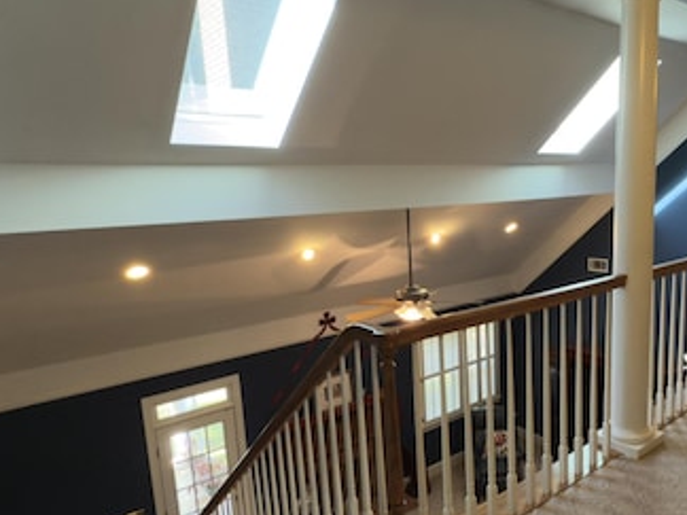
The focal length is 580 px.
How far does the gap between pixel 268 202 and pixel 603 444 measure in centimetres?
274

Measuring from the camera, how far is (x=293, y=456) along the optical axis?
9.41ft

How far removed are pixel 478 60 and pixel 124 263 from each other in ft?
9.91

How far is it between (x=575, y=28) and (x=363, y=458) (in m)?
3.47

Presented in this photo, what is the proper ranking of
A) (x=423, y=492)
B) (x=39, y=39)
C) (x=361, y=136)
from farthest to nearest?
(x=361, y=136)
(x=39, y=39)
(x=423, y=492)

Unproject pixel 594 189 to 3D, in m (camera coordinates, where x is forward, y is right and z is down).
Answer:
(6.28, 2.90, -0.79)

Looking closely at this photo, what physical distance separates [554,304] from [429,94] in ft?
7.40

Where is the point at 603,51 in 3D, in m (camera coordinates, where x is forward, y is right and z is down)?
(4.34, 2.06, -1.64)

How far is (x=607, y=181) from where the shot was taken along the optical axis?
6363 mm

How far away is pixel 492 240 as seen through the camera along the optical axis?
7.04m

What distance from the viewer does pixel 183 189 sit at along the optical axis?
4009 millimetres

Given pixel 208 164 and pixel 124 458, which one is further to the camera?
pixel 124 458

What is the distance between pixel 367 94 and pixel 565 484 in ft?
8.72

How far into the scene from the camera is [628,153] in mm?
2469

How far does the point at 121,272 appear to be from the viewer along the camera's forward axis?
4.99 metres

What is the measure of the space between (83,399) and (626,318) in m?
5.27

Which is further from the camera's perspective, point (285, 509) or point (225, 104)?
point (225, 104)

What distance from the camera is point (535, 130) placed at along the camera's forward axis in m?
5.03

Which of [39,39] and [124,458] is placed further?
[124,458]

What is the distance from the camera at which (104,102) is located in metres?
3.35

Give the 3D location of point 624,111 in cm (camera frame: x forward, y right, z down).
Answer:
(246, 128, -67)

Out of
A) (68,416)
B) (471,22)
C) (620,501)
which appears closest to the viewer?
(620,501)

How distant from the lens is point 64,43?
118 inches
